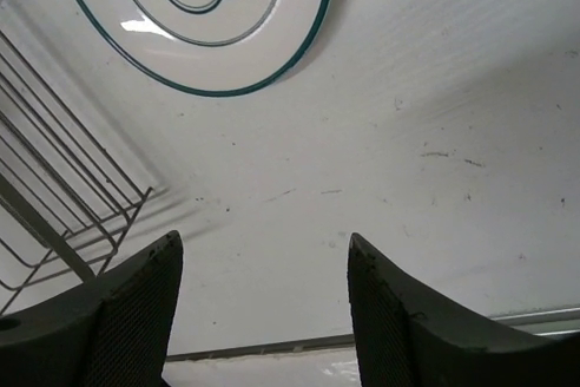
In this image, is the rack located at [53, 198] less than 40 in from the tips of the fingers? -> yes
